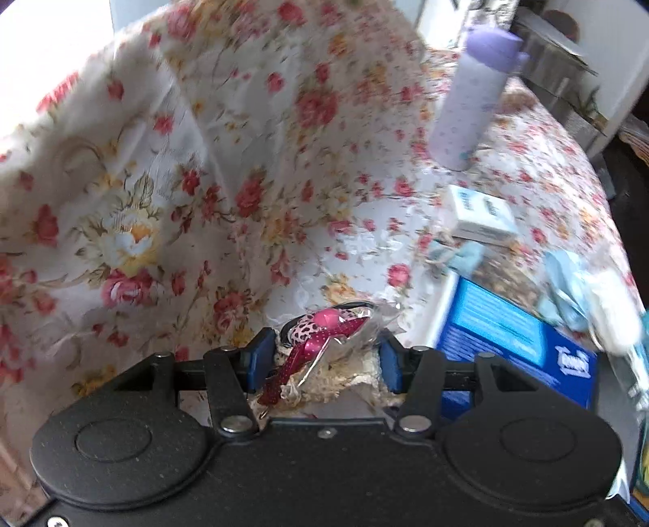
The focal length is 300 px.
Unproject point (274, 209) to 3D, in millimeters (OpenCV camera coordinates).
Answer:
(-36, -37, 203)

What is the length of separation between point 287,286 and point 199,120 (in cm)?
14.0

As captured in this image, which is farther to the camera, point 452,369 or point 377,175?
point 377,175

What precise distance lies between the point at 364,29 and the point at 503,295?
268mm

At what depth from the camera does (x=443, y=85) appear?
36.8 cm

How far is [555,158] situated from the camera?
1.311 feet

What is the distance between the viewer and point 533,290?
19.0 cm

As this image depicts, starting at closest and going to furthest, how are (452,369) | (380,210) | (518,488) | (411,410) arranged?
(518,488), (411,410), (452,369), (380,210)

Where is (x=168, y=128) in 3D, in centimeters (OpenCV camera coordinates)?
(-7.2, -6.2, 11.6)

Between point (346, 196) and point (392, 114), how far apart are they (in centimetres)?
11.7

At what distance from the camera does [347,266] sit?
0.247 metres

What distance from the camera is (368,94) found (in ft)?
0.847

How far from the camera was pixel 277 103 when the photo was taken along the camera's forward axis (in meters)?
0.162

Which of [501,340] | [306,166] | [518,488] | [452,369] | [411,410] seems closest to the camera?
[518,488]

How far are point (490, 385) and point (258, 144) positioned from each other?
159 mm

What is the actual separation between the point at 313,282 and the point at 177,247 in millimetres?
123

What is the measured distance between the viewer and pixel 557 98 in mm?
588

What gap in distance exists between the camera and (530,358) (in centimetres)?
15.7

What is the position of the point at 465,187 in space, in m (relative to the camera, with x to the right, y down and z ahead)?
(0.162, -0.089, 0.320)

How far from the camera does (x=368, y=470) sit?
0.154ft

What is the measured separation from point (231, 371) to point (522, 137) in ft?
1.806

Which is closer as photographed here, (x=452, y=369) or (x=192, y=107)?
(x=452, y=369)

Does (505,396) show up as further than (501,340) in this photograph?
No
